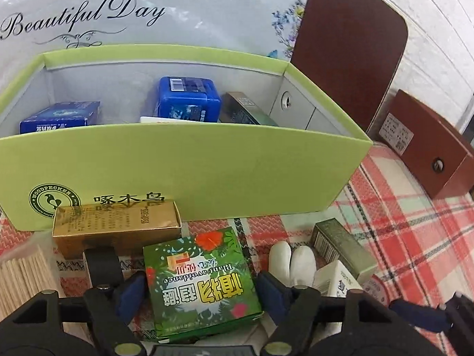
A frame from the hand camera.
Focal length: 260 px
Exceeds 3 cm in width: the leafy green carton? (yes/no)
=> yes
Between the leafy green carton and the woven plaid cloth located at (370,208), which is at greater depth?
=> the woven plaid cloth
